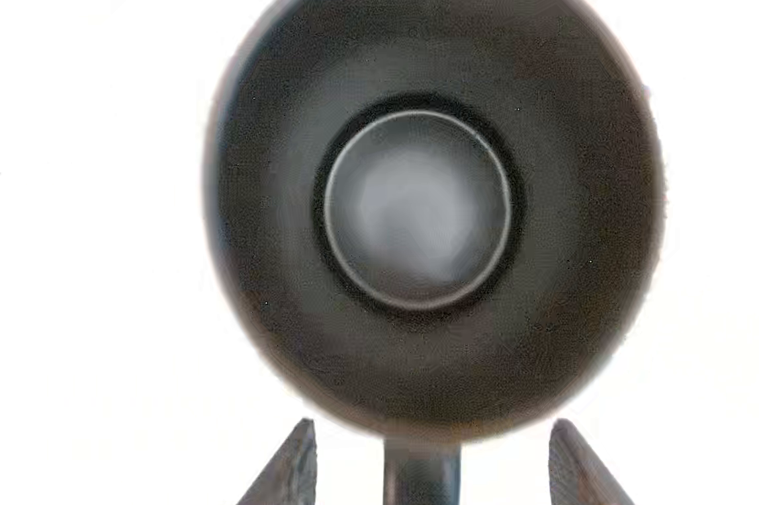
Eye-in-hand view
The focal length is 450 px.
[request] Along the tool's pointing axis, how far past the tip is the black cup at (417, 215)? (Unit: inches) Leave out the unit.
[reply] 3.5
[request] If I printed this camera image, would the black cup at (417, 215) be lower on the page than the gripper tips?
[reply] no
